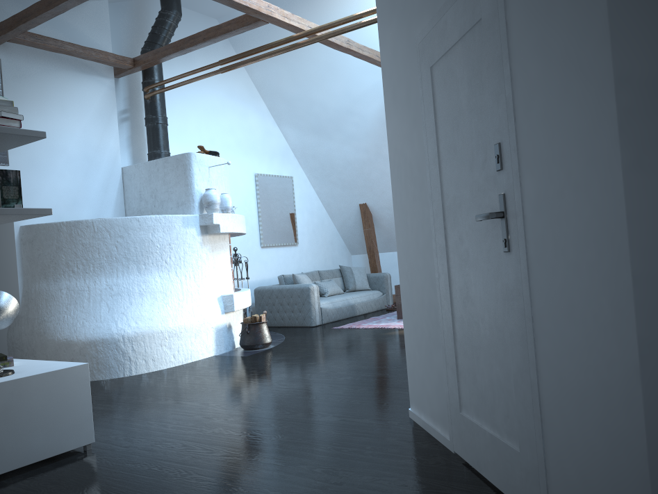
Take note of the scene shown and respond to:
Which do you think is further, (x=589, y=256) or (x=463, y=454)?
(x=463, y=454)

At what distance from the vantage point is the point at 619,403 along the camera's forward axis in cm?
168

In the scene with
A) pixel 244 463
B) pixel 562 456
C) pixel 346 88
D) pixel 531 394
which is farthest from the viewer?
pixel 346 88

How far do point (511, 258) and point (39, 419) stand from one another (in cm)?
267

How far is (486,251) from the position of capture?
2478 mm

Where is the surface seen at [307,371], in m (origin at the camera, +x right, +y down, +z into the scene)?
(-0.19, 1.11, 5.49)

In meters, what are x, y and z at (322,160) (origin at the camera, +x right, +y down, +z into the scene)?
(-0.12, -1.51, 10.67)

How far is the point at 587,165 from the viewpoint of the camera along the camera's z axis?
5.69 feet

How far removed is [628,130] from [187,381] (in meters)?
4.64

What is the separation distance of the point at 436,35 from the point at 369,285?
8.08 m

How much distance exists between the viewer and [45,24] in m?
6.91

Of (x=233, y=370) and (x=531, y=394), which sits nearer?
(x=531, y=394)

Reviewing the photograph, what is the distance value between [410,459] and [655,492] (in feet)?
5.09

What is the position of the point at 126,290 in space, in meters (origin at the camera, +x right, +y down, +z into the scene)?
(-2.08, 0.45, 6.31)

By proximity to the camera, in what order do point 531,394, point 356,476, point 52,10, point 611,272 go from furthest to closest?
point 52,10 > point 356,476 > point 531,394 > point 611,272

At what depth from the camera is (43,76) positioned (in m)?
6.84

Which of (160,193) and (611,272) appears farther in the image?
(160,193)

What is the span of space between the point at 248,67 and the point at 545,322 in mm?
8682

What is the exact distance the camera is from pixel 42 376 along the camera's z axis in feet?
11.2

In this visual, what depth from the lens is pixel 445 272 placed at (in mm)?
2938

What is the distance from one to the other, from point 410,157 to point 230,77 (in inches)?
273

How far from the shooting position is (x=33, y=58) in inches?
266

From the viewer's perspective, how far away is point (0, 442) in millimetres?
3191
